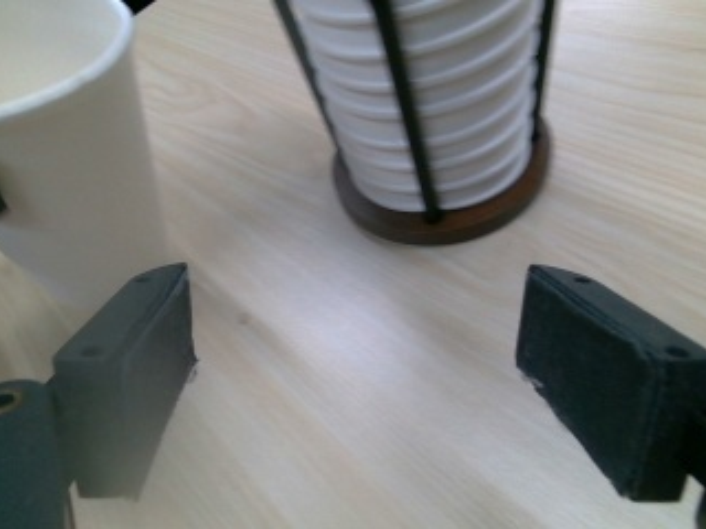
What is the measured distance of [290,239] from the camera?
248 mm

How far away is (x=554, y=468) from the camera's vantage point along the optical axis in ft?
0.529

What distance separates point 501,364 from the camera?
0.185 m

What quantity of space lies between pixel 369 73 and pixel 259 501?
0.160 metres

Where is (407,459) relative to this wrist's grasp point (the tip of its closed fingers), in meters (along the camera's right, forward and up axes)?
(0.020, 0.060, -0.063)

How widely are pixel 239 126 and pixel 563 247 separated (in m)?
0.216

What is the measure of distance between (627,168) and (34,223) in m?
0.242

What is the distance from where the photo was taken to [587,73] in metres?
0.266

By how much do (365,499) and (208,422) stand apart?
73 millimetres

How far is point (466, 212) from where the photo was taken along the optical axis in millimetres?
216

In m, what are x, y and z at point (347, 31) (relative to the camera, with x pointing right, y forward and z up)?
(-0.002, 0.158, 0.077)

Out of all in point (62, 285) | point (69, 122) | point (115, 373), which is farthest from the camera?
point (62, 285)

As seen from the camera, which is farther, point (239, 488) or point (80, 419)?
point (239, 488)

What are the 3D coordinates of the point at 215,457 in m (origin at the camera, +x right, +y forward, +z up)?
(-0.056, 0.188, -0.078)

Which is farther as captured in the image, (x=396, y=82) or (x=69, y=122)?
(x=396, y=82)

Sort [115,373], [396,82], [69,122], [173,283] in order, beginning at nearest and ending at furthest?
[115,373], [173,283], [69,122], [396,82]

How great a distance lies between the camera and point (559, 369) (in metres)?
0.092

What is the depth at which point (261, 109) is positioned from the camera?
0.325 m

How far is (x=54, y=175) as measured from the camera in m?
0.141

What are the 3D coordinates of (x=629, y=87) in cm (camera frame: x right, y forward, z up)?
(13.9, 25.3, 9.0)

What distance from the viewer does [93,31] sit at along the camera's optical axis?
17.3 centimetres

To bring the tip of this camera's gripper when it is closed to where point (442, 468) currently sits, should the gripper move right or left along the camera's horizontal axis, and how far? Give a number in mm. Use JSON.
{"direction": "right", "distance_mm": 31}

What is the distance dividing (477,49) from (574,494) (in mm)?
146

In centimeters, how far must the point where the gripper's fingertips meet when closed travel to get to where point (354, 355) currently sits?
9.4

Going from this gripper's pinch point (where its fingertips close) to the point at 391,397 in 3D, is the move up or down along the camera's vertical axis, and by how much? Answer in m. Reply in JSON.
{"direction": "down", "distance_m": 0.045}

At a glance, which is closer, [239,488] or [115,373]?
[115,373]
